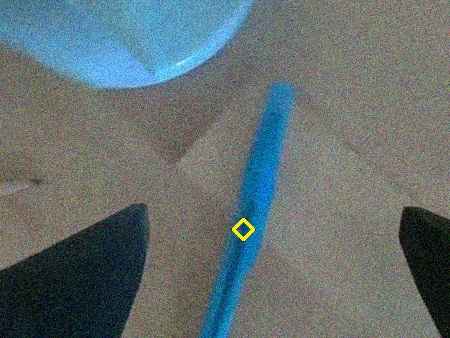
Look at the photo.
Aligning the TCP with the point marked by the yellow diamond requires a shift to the left.
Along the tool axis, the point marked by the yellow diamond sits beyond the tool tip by 0.024 metres.
